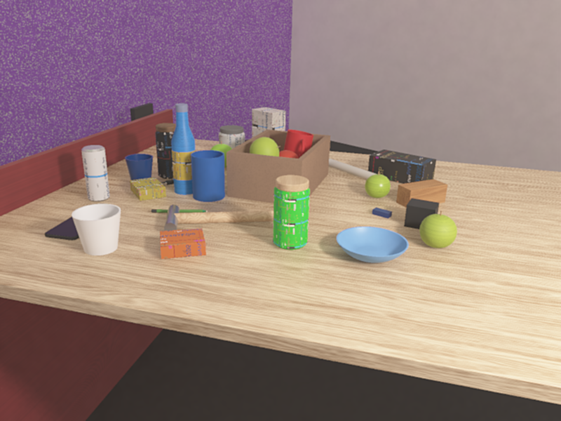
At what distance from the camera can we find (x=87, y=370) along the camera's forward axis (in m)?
1.53

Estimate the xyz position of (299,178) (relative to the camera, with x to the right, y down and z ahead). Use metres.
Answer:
(0.039, -0.064, 0.984)

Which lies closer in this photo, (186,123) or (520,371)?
(520,371)

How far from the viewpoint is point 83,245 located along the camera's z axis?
953 millimetres

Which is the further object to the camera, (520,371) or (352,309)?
(352,309)

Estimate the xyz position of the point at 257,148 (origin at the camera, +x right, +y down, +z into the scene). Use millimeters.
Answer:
(-59, -160, 1260)

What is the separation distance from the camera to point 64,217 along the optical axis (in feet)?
3.70

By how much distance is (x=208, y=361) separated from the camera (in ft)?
6.01

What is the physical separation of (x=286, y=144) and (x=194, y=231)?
49.0cm

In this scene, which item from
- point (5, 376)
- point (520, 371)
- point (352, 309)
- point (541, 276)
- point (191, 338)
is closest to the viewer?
point (520, 371)

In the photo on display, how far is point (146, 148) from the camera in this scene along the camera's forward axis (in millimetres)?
1722

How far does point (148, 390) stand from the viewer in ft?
5.52

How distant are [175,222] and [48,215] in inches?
12.70

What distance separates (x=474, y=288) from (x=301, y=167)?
0.49 metres

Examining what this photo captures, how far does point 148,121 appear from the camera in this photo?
67.31 inches

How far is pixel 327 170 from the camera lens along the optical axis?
1482 millimetres

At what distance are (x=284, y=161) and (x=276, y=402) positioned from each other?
2.907 feet

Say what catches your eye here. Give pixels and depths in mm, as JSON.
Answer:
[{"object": "cup", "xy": [139, 166], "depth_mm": 1317}, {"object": "jar", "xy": [165, 149], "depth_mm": 1375}, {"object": "pen", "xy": [180, 210], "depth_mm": 1167}, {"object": "box", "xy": [147, 189], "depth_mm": 1244}]
